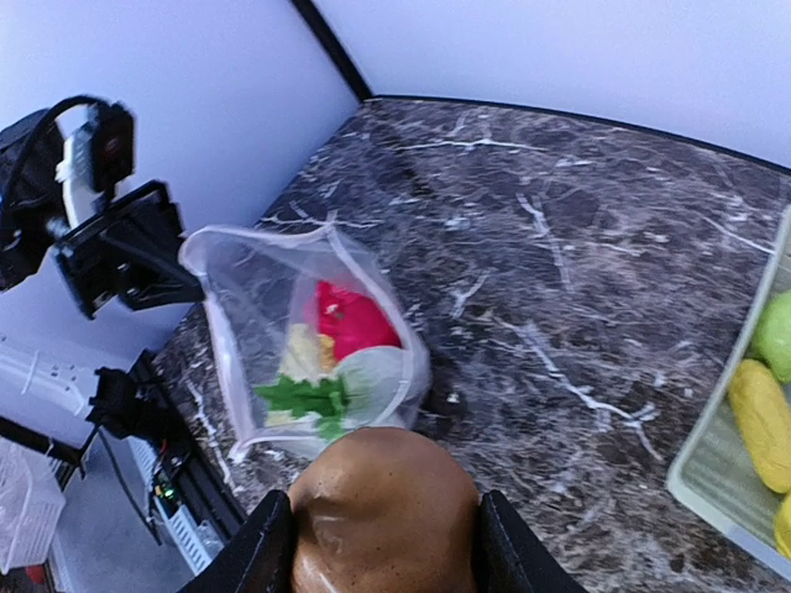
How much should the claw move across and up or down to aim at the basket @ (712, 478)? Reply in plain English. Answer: 0.281 m right and 0.167 m down in the gripper frame.
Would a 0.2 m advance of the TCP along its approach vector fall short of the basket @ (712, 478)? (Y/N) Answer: N
